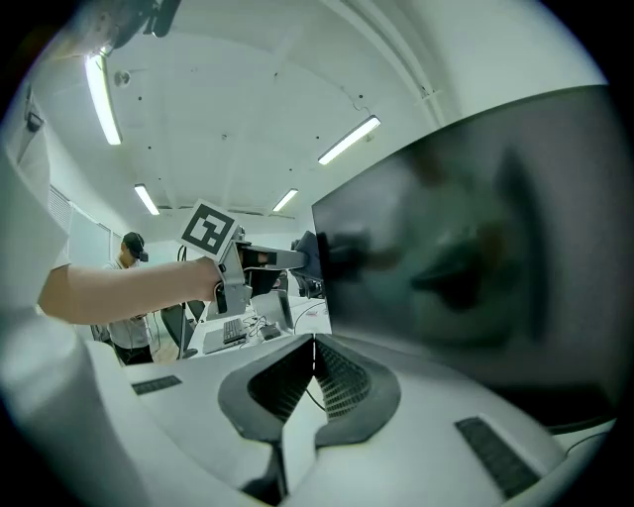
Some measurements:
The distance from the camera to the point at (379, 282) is 7.2in.
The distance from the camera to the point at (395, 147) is 97.1in.
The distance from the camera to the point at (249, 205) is 176.7in.
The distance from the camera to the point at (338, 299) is 9.5in.
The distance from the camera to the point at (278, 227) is 208.6in.
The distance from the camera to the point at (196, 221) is 5.9in.
